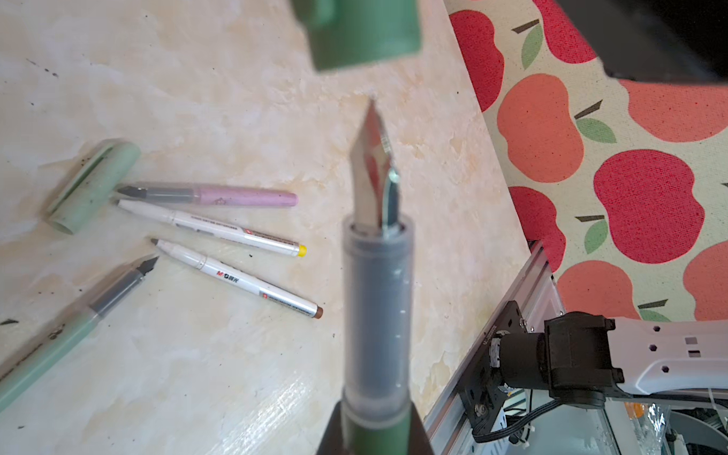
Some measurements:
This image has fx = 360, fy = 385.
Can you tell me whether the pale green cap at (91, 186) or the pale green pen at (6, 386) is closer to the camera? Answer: pale green pen
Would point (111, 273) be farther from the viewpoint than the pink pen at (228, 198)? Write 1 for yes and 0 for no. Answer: 0
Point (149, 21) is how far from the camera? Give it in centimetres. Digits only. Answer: 24.8
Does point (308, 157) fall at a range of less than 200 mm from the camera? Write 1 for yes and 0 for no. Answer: 0
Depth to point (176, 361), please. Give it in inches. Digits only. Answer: 8.7
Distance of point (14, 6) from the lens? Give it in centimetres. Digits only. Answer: 19.7
